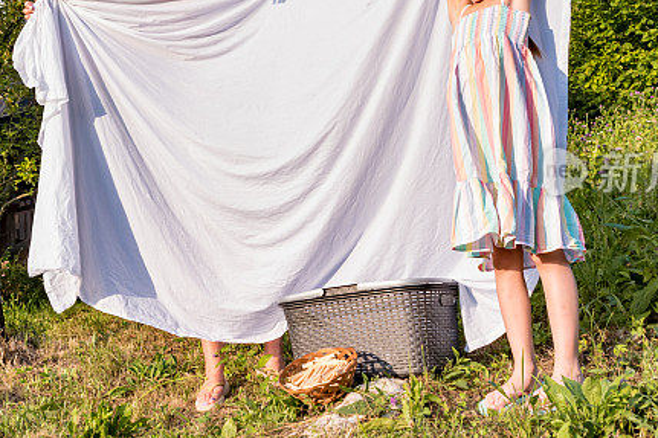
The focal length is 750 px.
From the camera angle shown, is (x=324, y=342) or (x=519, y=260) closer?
(x=519, y=260)

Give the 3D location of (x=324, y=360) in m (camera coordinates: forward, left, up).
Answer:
(3.15, 0.03, -0.58)

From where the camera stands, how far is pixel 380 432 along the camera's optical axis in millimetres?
2733

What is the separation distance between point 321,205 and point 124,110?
110cm

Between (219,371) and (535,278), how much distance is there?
1.51 meters

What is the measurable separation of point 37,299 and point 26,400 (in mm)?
3142

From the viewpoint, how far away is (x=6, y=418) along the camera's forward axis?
11.6ft

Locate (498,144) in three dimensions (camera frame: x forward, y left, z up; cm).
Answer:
(269, -59, 27)

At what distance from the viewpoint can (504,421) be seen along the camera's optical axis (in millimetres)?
2580

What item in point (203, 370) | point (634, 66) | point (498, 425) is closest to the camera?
point (498, 425)

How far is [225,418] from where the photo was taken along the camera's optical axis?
3.32m

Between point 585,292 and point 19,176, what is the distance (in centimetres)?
542

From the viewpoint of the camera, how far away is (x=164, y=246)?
3.62m

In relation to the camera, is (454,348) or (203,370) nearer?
(454,348)

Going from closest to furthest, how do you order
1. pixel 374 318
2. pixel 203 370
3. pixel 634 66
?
pixel 374 318 → pixel 203 370 → pixel 634 66

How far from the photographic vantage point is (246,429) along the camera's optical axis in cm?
314

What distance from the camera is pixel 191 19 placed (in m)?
3.56

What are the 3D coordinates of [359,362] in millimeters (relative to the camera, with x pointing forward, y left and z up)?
(3293, -125, -615)

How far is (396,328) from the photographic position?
3.20 meters

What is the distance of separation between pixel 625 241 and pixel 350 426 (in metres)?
2.01

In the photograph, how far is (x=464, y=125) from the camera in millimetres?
2810

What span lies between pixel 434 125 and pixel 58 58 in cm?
181

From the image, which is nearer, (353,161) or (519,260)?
(519,260)
